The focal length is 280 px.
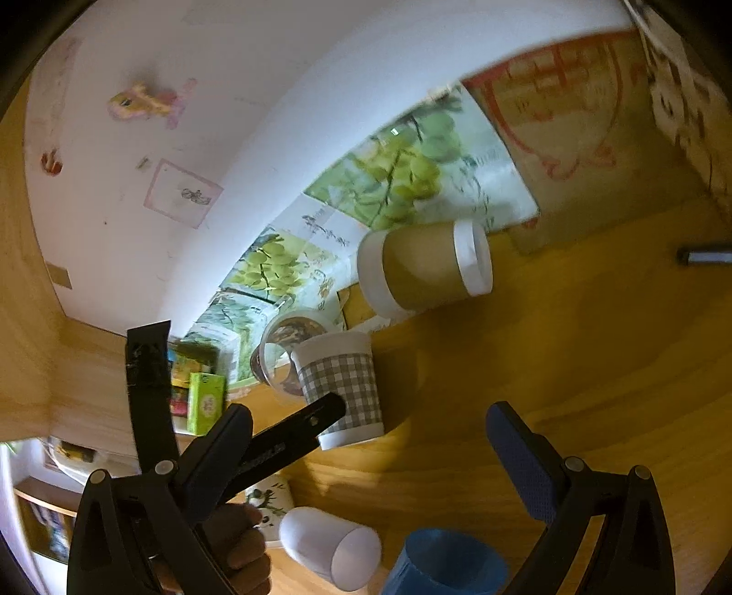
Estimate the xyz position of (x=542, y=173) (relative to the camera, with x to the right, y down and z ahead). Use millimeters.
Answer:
(136, -117, 169)

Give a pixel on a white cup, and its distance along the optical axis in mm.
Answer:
(329,548), 159 mm

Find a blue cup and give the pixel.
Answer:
[445,566]

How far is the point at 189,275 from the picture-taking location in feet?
1.039

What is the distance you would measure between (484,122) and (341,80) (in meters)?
0.101

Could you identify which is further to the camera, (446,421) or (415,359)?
(415,359)

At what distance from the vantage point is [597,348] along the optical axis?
0.128 m

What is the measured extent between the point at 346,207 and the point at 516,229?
0.145 meters

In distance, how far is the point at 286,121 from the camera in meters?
0.152

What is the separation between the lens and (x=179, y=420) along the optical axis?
20.50 inches

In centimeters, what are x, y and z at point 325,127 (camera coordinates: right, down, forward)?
(-3.2, -13.6, 16.1)

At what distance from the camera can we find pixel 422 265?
17.1 centimetres

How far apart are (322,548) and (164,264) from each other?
1.172ft

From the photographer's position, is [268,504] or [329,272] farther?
[329,272]

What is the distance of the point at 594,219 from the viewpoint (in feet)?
0.455

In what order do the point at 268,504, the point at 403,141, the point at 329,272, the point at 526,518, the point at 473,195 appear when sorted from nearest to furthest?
the point at 526,518, the point at 403,141, the point at 473,195, the point at 268,504, the point at 329,272

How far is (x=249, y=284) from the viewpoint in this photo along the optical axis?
0.350 m

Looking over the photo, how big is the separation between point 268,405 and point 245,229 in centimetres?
23.8

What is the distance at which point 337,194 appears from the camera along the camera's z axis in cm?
22.1
